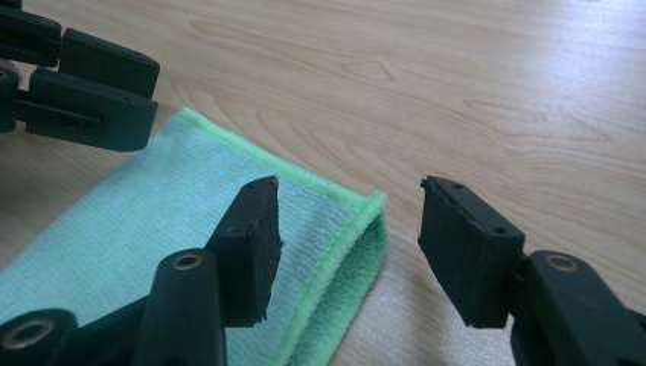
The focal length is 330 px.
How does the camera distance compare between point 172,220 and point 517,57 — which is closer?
point 172,220

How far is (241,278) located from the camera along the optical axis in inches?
2.77

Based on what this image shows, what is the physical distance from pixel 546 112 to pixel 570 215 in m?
0.055

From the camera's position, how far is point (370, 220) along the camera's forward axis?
94mm

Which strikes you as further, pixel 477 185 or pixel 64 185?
pixel 64 185

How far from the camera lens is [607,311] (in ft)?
0.173

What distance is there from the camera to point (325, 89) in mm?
181

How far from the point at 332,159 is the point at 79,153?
0.446ft

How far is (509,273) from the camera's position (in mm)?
70

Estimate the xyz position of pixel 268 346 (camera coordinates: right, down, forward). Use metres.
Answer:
(-0.014, 0.043, 0.086)

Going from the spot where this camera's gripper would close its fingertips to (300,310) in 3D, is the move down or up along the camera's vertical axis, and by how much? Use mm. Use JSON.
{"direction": "down", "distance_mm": 26}

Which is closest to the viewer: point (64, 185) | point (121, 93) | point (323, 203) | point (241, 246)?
point (241, 246)

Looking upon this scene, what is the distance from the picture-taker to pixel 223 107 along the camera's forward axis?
0.597ft

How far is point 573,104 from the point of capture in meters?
0.156

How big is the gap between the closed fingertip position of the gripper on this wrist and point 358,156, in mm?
46

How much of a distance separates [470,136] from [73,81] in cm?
16.7

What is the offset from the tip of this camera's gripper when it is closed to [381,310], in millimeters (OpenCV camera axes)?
(12, 38, 3)

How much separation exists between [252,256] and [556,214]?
12.0 cm

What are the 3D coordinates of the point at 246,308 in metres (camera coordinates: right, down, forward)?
(-0.017, 0.028, 0.072)

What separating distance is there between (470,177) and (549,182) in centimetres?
3.1

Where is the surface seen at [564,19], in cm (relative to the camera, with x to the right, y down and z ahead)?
(14.1, -9.5, 19.2)

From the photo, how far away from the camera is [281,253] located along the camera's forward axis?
0.100 m

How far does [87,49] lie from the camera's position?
142mm

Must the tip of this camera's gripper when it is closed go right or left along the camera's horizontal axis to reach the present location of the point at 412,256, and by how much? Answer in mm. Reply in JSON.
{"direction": "right", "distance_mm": 25}

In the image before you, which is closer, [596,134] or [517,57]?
[596,134]

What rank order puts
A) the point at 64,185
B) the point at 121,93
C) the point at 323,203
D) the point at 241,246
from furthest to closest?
1. the point at 64,185
2. the point at 121,93
3. the point at 323,203
4. the point at 241,246

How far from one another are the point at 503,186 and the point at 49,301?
0.556 ft
